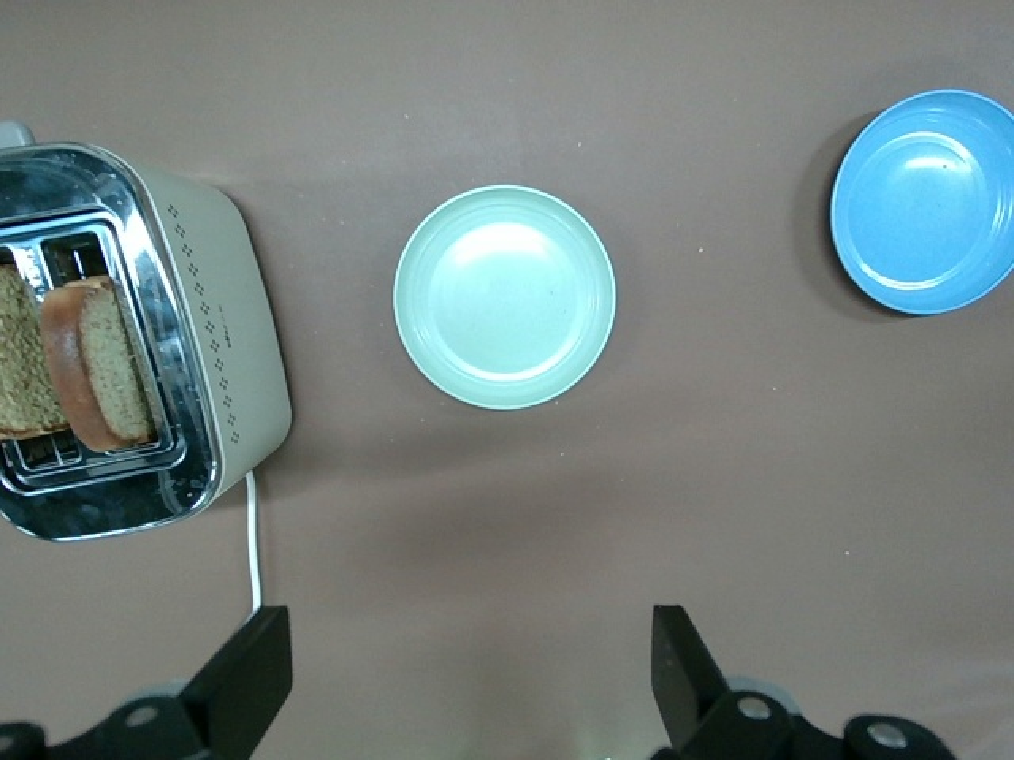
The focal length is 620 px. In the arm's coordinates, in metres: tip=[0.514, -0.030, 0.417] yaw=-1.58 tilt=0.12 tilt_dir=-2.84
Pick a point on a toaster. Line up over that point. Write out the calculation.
Toaster: pixel (86, 212)
Spot straight below the gripper: (484, 365)
Error right in the picture: about -0.235 m
Error up in the picture: about 0.130 m
Picture right, in the arm's axes = (cos(yaw), sin(yaw)) = (cos(-1.58), sin(-1.58)) = (-0.009, -1.000)
Picture up, in the arm's axes = (-sin(yaw), cos(yaw)) = (1.000, -0.009)
Move = error right * picture right + error up * picture up = -0.235 * (-0.009, -1.000) + 0.130 * (1.000, -0.009) = (0.132, 0.234) m
Target = tip + move = (0.514, -0.030) + (0.132, 0.234) = (0.646, 0.204) m
Distance to move = sqrt(0.132^2 + 0.234^2) = 0.269 m
Lined up already (within 0.02 m)? 0.269 >= 0.02, so no
